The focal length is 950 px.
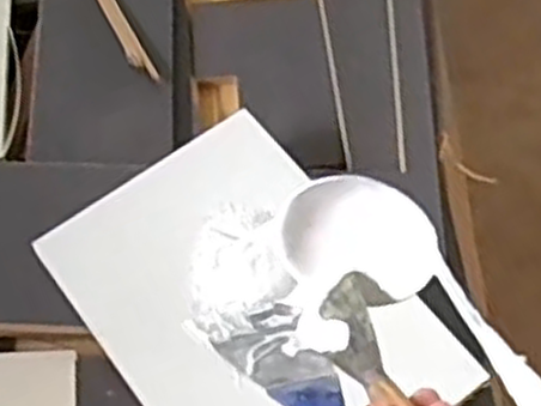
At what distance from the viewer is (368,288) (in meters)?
0.704

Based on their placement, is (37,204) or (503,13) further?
(503,13)

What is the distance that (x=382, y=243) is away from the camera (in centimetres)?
67.4

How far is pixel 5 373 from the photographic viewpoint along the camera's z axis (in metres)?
0.908

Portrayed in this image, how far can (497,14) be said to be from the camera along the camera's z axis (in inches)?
72.05

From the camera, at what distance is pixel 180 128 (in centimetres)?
107.2

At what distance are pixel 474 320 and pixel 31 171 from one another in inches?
21.54

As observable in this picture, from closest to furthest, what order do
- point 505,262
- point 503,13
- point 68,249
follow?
point 68,249, point 505,262, point 503,13

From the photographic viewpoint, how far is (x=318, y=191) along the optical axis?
66.9 centimetres

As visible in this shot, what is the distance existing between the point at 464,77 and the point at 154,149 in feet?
2.987

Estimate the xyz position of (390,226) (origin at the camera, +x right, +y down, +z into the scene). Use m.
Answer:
(0.081, 0.016, 0.661)

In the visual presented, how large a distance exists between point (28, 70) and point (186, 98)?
19.2 cm

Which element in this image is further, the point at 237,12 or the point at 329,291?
the point at 237,12

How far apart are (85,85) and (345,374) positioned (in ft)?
1.820

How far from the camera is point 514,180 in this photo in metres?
1.688

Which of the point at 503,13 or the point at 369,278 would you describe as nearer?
the point at 369,278

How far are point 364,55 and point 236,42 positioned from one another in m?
0.155

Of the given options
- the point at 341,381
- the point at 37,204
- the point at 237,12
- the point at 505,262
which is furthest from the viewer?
the point at 505,262

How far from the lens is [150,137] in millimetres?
1045

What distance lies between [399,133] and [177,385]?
1.219 ft

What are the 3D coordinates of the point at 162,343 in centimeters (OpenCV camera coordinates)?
(-10.2, 13.2, 89.6)

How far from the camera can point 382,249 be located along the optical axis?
67.7 cm

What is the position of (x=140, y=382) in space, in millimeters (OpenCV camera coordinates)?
(-120, 166, 877)
